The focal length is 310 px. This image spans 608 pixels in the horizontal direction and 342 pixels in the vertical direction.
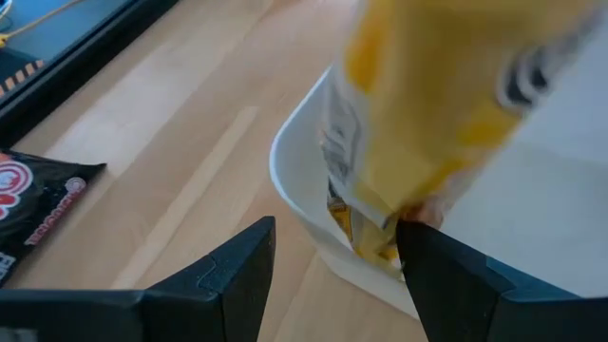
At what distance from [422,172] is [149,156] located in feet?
0.614

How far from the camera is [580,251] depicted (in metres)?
0.146

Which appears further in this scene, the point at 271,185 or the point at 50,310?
the point at 271,185

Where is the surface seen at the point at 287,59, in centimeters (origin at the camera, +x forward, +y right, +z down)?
(24.5, -1.6, -9.1)

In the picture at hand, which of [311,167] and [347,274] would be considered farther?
[311,167]

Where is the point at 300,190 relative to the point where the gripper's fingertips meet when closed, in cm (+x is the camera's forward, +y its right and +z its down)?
(6.7, -1.4, -1.0)

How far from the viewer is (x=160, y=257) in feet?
0.554

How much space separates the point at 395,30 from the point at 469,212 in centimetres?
13.0

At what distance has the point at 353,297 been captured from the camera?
0.148 m

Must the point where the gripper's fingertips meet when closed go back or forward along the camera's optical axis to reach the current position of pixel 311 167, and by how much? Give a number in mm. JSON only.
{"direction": "forward", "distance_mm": 72}

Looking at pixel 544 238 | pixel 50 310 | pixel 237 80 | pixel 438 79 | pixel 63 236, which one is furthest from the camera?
pixel 237 80

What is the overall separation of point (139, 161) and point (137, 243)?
60mm

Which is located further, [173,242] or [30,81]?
[30,81]

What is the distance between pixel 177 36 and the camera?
279 millimetres

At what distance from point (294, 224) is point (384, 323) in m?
0.066

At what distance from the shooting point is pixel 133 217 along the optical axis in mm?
184

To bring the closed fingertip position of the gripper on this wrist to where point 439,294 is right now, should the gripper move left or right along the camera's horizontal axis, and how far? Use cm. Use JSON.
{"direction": "right", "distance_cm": 2.4}

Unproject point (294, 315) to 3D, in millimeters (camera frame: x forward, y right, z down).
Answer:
(146, -6, 68)

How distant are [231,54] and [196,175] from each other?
0.118m

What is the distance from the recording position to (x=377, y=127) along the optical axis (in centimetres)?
7.6

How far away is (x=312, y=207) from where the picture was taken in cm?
17.5

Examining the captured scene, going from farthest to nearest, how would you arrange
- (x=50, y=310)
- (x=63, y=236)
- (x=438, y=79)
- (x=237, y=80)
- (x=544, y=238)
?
(x=237, y=80)
(x=63, y=236)
(x=544, y=238)
(x=438, y=79)
(x=50, y=310)

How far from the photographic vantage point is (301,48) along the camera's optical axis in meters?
0.250

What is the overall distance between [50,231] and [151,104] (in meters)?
0.108

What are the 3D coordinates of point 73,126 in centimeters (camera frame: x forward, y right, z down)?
(23.1, -17.7, -3.6)

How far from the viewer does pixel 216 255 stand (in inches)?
2.92

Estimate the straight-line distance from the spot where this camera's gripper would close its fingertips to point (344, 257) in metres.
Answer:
0.049
